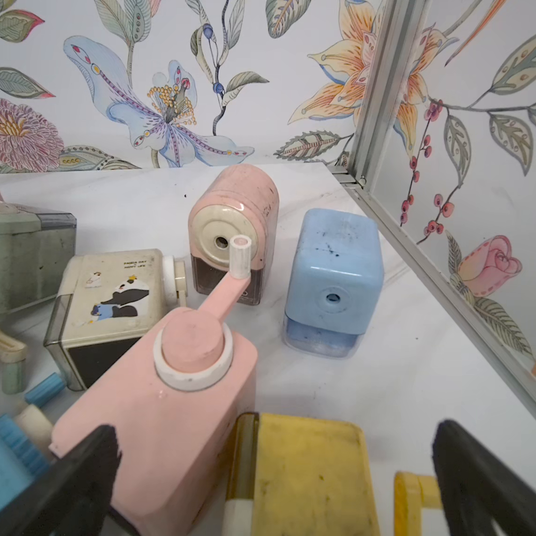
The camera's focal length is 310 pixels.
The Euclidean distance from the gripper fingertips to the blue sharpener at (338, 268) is 100mm.
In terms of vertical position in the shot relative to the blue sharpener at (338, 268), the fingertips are further down.
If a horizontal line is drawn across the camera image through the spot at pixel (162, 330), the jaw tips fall below it.
